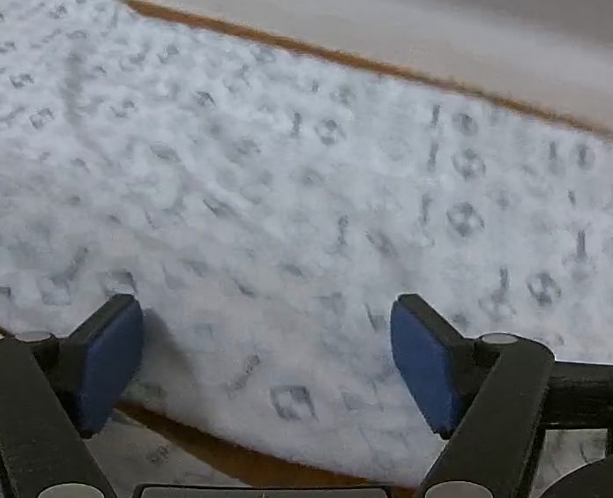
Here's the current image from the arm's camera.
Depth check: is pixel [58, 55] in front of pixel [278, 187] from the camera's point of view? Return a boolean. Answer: false
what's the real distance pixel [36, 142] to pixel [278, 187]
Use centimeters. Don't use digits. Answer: eight centimetres
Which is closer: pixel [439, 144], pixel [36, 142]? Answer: pixel [36, 142]
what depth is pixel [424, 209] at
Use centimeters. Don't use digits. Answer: twenty-one centimetres
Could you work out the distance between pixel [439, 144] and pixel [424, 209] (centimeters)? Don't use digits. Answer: four centimetres
